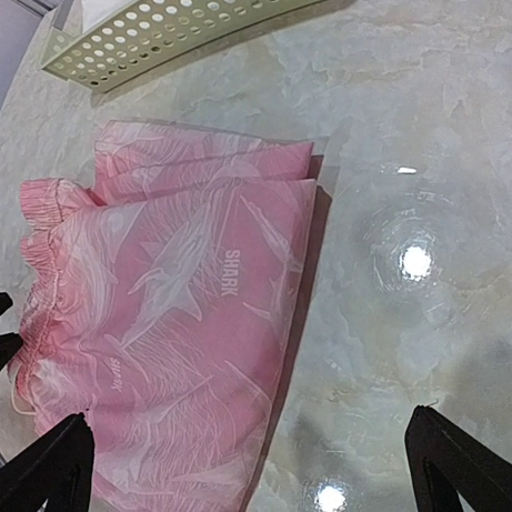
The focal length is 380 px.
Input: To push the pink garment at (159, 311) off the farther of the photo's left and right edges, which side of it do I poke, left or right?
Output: left
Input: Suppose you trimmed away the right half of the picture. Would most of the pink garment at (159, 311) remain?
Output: yes
